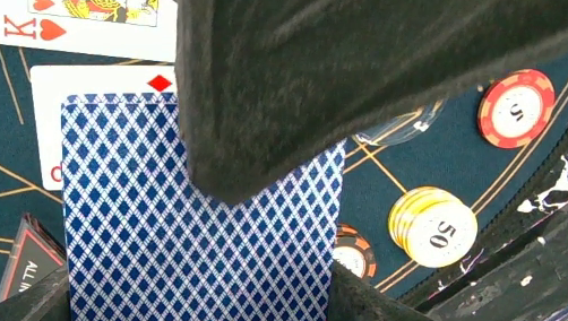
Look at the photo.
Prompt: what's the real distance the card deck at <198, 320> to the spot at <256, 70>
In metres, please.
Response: 0.067 metres

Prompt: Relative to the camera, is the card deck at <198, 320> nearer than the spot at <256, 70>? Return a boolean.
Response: false

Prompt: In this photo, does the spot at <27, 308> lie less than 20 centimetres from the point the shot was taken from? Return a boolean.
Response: true

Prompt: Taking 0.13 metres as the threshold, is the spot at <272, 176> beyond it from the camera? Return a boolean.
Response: false

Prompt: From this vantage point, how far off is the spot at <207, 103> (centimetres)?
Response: 7.2 centimetres

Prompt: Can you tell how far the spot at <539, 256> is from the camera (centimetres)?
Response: 33.0 centimetres

